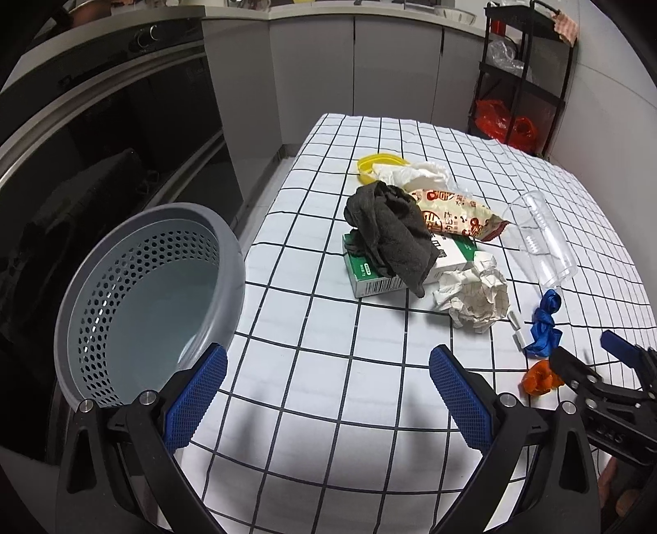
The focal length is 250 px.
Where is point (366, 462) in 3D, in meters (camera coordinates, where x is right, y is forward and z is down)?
(0.024, 0.127, 0.121)

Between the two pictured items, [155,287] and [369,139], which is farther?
[369,139]

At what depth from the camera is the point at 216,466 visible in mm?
121

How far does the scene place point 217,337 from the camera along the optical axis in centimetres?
16.6

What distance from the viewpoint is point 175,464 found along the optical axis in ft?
0.13

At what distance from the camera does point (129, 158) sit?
0.31 meters

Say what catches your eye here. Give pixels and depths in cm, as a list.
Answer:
- printed snack wrapper (456, 214): 20.1 cm
- table (320, 370): 16.8 cm
- grey perforated basket (136, 296): 30.0 cm
- yellow lid (365, 166): 31.0 cm
- dark grey rag (390, 230): 16.3 cm
- white tissue (423, 175): 22.3 cm

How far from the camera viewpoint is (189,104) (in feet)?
1.41

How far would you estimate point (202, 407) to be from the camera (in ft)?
0.26

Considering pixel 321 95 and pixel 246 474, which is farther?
pixel 321 95

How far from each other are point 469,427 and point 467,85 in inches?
47.65

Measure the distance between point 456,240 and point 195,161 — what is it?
0.61 meters

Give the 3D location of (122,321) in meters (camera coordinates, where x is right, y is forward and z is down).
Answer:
(-0.306, 0.276, 0.071)

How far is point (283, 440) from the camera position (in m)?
0.14

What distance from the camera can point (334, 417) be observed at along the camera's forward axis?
14.7cm

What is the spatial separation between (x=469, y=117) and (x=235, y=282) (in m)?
1.15

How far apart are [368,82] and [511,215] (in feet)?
3.03

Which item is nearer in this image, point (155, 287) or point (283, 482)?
point (283, 482)
